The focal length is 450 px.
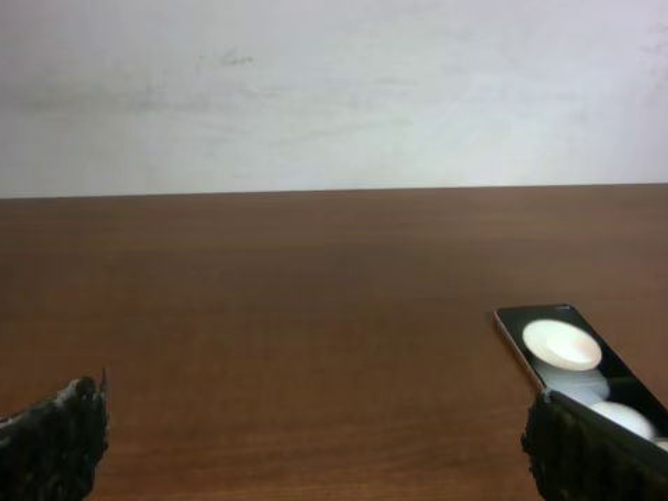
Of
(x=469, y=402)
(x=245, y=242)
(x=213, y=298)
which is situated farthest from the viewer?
(x=245, y=242)

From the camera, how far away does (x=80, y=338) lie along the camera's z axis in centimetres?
35.9

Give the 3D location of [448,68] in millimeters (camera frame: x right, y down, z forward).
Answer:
(142, -224, 560)

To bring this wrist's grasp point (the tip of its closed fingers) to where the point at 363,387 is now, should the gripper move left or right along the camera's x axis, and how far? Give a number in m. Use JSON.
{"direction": "right", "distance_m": 0.024}

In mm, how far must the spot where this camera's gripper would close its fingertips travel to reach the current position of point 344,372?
247

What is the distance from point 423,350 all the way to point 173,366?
0.193m

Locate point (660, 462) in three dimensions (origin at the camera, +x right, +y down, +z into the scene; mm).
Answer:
(47, 31, 65)

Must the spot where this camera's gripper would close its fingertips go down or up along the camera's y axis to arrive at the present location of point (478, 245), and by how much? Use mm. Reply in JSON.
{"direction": "up", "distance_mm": 39}

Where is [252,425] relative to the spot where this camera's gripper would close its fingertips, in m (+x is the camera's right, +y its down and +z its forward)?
(-0.050, 0.080, 0.198)

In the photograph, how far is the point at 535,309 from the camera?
399 mm

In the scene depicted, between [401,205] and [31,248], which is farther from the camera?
[401,205]

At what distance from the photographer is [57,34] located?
499 mm

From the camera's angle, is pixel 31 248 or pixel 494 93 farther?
pixel 494 93

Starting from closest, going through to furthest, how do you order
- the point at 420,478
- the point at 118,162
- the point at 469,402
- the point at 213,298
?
the point at 420,478 < the point at 469,402 < the point at 213,298 < the point at 118,162

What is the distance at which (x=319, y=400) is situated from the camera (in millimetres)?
313

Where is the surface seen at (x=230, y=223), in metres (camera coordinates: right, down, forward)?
(-0.124, -0.032, 0.537)

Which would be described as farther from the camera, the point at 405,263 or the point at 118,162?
the point at 118,162

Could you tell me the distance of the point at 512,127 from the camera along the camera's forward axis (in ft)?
1.983

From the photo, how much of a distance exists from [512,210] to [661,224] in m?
0.175

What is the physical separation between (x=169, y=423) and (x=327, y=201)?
0.365 metres

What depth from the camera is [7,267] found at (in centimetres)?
44.8

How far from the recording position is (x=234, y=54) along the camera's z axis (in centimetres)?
52.9

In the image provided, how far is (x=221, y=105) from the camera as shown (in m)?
0.555

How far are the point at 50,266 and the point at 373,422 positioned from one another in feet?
1.184

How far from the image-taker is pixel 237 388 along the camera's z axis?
320 mm

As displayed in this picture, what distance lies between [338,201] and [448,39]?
0.235m

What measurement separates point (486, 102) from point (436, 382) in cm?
40.2
